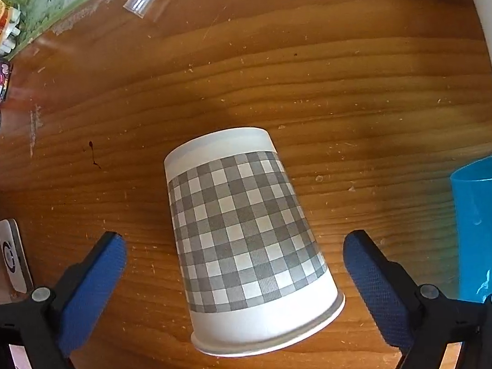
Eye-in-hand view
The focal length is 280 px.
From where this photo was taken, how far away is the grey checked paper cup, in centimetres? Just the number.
9.5
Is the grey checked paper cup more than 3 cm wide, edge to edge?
Yes
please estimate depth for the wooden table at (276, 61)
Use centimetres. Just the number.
15.1
